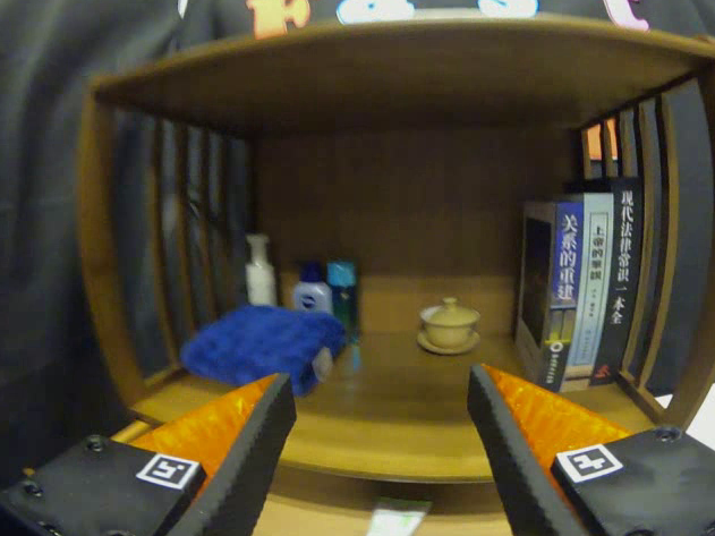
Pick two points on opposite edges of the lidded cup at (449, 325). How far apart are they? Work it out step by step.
Actual size ≈ 8.2 cm
Opposite edges: (422, 325), (479, 327)
Size in the image = √((479 − 422)² + (327 − 325)²) = 57 px
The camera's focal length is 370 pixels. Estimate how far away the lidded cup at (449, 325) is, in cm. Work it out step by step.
Distance = focal length × actual size ÷ size in the image = 370 × 8.2 ÷ 57 = 53.2 cm
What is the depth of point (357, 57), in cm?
29.3
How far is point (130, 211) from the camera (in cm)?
89.4
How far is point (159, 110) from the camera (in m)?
0.388
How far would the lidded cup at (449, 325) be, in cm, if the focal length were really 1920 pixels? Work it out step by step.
Distance = focal length × actual size ÷ size in the image = 1920 × 8.2 ÷ 57 = 276.2 cm
